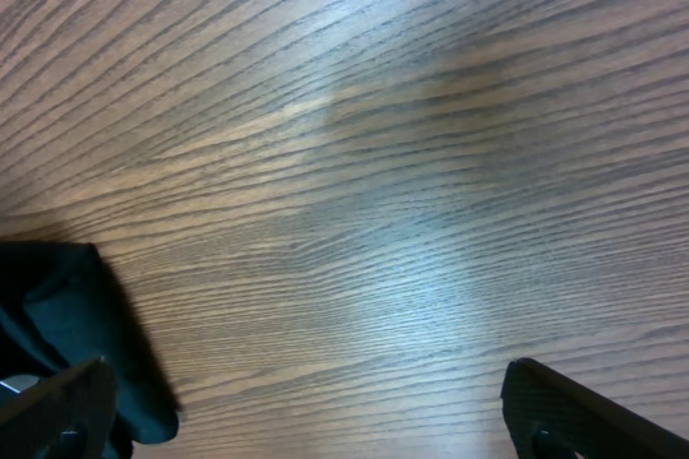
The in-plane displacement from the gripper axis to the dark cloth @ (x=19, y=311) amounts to 17.5 centimetres to the left and 7.8 centimetres down.
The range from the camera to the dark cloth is 24.7 centimetres.
